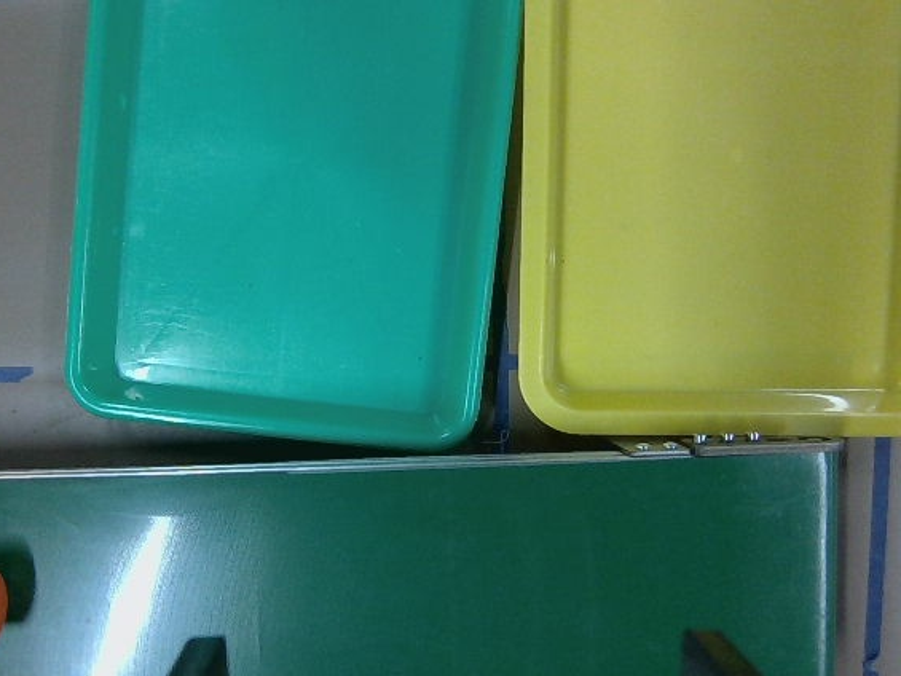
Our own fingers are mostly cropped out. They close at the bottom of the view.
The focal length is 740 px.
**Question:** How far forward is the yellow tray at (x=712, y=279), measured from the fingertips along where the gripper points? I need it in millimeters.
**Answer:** That'd be 306 mm.

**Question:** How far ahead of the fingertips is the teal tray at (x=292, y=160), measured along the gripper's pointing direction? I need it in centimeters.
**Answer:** The teal tray at (x=292, y=160): 31.7 cm.

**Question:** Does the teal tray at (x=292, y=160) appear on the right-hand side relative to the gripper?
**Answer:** no

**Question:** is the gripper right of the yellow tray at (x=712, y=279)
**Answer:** no

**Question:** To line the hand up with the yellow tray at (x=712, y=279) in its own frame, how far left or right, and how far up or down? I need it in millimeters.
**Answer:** Move the gripper 182 mm to the right and 88 mm up.

